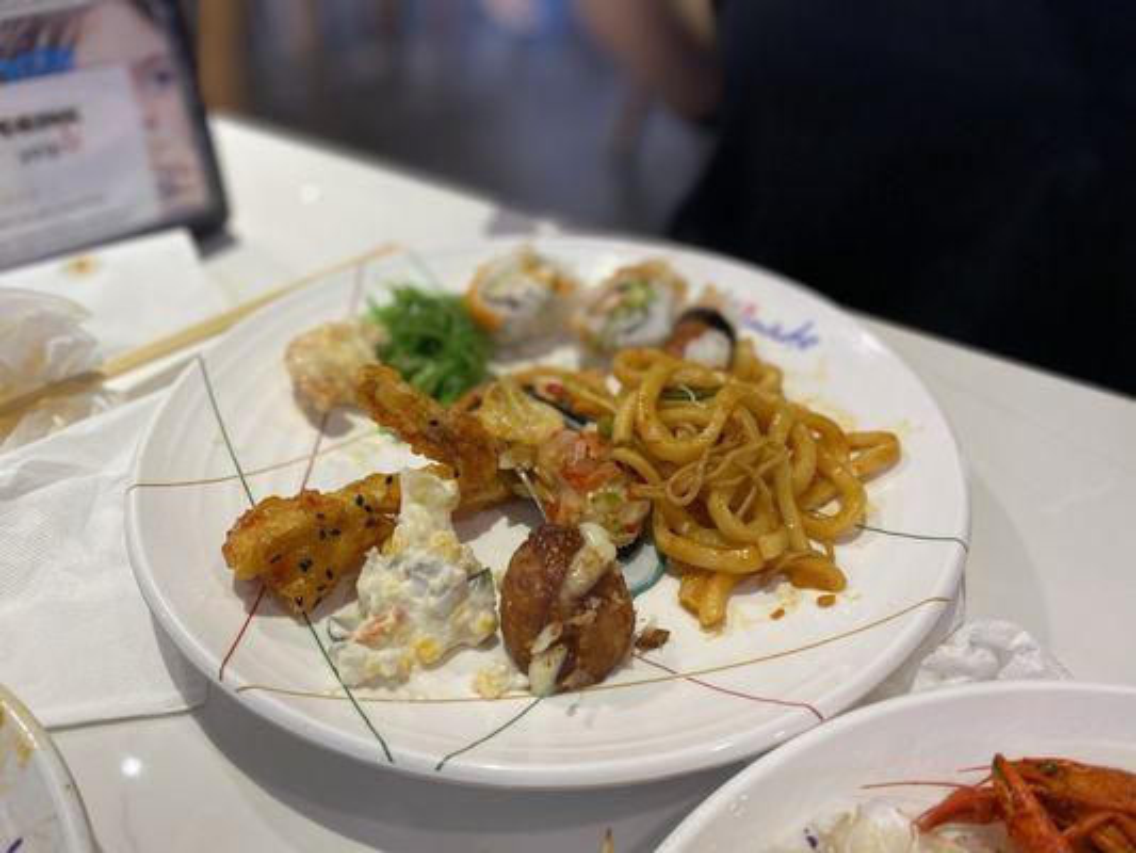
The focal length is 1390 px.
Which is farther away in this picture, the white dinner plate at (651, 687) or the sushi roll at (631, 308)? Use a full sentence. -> Between the white dinner plate at (651, 687) and the sushi roll at (631, 308), the more distant from the lens is the sushi roll.
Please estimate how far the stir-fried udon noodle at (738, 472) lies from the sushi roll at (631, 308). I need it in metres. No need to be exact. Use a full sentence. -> The stir-fried udon noodle at (738, 472) and the sushi roll at (631, 308) are 0.11m apart.
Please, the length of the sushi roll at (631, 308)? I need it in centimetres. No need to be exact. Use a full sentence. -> In the real world, the longest dimension of the sushi roll at (631, 308) is about 5cm.
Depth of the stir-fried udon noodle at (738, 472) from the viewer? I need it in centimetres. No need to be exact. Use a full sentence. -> The distance from the camera to the stir-fried udon noodle at (738, 472) is 45cm.
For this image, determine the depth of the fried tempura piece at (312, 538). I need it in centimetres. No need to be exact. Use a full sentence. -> The fried tempura piece at (312, 538) appears at a camera distance of 42cm.
